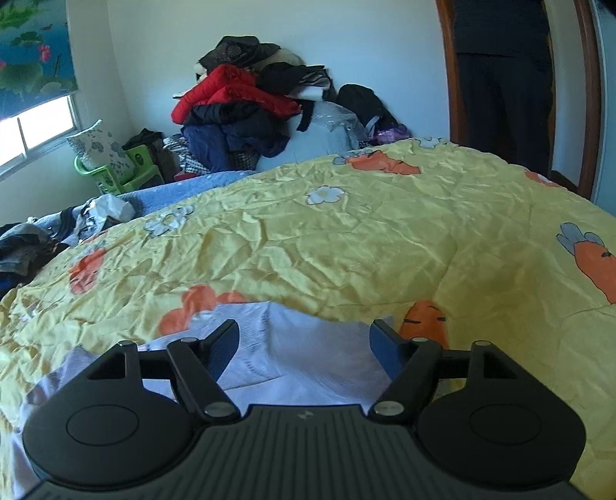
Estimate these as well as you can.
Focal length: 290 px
Tell me the distance between the camera and the point at (72,340). Answer in inches.
10.2
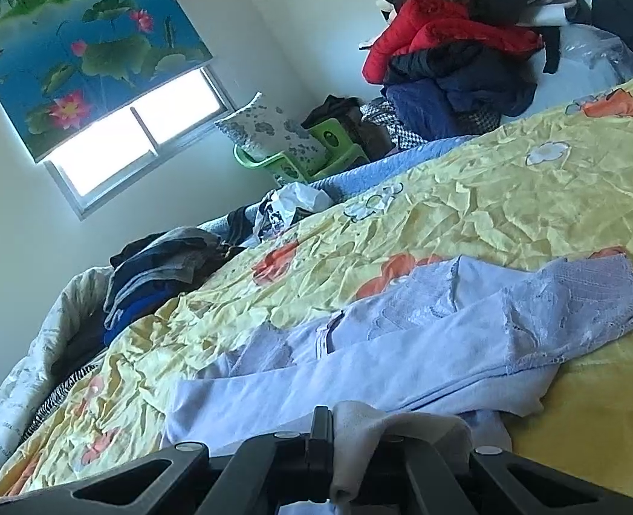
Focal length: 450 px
Tell me the distance between the camera and the point at (98,405). Answer in inches.
23.7
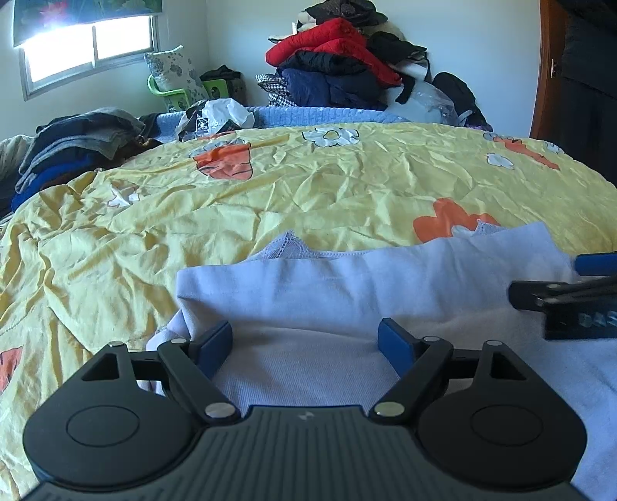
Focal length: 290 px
Tell me the distance between the camera and the point at (314,22). Answer in inches.
47.7
